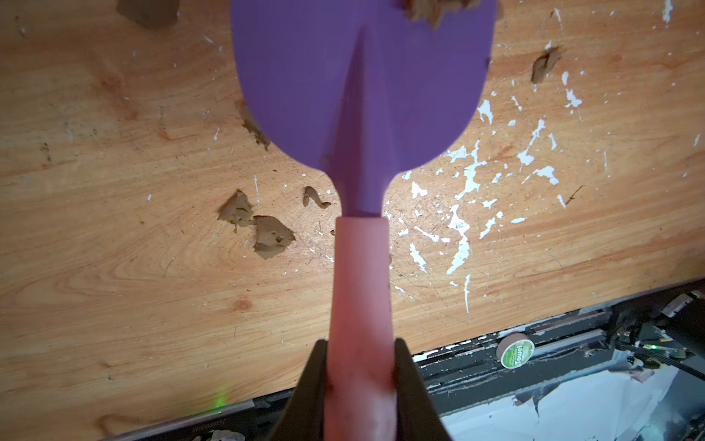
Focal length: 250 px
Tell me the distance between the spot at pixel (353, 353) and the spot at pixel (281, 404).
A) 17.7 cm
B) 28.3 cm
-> B) 28.3 cm
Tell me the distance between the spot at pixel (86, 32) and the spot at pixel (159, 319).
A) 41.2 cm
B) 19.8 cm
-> B) 19.8 cm
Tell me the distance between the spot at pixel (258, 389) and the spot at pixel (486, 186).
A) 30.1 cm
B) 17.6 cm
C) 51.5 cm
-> A) 30.1 cm
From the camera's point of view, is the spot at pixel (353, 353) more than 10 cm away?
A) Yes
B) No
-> B) No
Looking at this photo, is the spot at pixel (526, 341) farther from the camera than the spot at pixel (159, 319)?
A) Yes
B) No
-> A) Yes
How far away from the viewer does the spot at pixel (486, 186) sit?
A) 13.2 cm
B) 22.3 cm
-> B) 22.3 cm
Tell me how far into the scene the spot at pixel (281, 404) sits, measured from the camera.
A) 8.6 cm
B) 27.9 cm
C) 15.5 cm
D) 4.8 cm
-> B) 27.9 cm
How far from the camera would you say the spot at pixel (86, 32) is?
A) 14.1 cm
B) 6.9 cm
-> A) 14.1 cm
